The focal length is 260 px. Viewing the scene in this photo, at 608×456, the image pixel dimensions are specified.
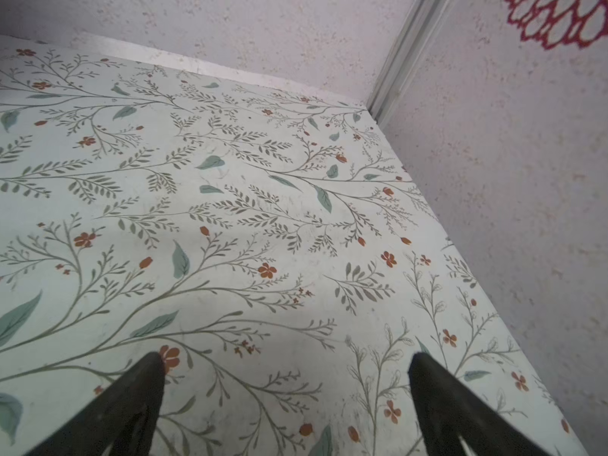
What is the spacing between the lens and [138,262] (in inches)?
7.30

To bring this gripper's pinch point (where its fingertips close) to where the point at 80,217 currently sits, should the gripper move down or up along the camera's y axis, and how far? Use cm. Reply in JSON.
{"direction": "up", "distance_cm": 5.7}

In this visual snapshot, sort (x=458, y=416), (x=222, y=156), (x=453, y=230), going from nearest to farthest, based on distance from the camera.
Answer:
1. (x=458, y=416)
2. (x=222, y=156)
3. (x=453, y=230)

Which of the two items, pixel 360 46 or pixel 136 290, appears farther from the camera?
pixel 360 46

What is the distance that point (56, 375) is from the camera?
0.442 ft

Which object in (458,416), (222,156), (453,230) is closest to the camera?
(458,416)

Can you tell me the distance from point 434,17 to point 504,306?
0.41 m

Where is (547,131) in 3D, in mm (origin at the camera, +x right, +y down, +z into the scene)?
(266, -99, 298)

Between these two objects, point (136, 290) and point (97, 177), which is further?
point (97, 177)

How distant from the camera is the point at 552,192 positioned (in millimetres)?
294

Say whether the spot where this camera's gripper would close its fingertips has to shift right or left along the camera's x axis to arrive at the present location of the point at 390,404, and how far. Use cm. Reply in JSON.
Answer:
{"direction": "right", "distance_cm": 6.6}

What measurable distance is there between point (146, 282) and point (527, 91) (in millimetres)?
439

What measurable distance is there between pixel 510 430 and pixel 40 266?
0.25 meters

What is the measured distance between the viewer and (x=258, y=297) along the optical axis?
200mm

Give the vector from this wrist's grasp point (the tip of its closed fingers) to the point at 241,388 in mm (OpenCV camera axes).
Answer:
(-34, 45, 65)

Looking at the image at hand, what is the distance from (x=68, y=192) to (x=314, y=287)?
0.724 ft

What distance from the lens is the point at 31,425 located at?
12.1cm

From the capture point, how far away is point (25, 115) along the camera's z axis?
0.23m

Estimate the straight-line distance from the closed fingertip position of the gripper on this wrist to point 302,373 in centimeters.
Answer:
9.4

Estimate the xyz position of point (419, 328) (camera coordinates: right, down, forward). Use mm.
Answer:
(100, 82, 232)

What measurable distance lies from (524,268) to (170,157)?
0.42 m

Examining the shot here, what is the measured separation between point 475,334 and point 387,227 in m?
0.12

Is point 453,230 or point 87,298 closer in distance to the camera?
point 87,298

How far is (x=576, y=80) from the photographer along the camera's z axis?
10.88 inches

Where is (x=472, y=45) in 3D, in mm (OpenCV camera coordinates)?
(234, -238, 371)

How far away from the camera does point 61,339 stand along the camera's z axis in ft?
0.47

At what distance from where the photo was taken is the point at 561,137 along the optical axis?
28.7cm
